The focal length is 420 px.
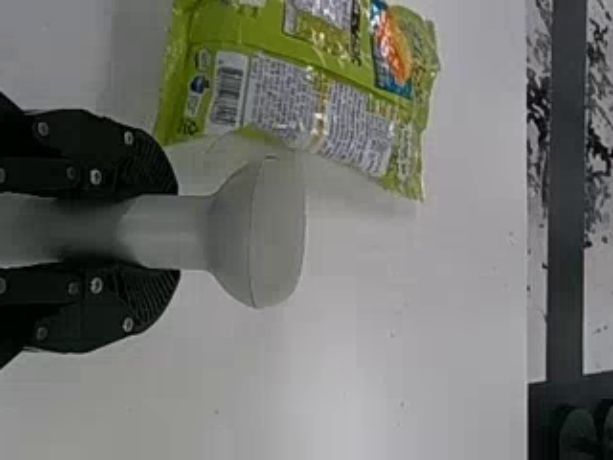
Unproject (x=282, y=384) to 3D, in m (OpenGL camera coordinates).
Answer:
(-0.018, -0.119, -0.322)

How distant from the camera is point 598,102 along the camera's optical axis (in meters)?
2.165

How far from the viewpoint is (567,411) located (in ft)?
6.181

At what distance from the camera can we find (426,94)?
0.376 m

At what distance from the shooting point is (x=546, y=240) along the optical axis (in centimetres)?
186.1

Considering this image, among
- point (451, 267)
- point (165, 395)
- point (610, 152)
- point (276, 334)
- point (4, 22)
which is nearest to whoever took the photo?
point (4, 22)

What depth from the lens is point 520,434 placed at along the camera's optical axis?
0.472 m

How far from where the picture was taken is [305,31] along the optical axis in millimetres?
275

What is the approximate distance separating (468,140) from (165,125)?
32.2 centimetres

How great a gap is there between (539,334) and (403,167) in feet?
5.909

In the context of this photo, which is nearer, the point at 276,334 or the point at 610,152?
the point at 276,334

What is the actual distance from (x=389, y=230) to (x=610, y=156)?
7.987 ft

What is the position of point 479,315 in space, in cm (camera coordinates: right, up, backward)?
(18.6, -9.2, -44.5)

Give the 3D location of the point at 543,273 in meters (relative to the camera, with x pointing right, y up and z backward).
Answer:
(1.052, -0.192, -1.833)

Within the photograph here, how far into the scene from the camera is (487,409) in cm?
44.6

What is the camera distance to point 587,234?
6.731ft

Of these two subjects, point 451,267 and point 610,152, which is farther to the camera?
point 610,152

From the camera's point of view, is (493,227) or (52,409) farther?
(493,227)

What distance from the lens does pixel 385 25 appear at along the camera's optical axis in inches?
12.80

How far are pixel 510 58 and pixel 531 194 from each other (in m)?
1.519

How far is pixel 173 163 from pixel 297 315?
148 mm

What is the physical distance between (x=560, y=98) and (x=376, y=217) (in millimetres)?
2064

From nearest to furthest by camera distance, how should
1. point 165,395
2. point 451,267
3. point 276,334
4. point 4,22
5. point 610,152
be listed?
point 4,22
point 165,395
point 276,334
point 451,267
point 610,152
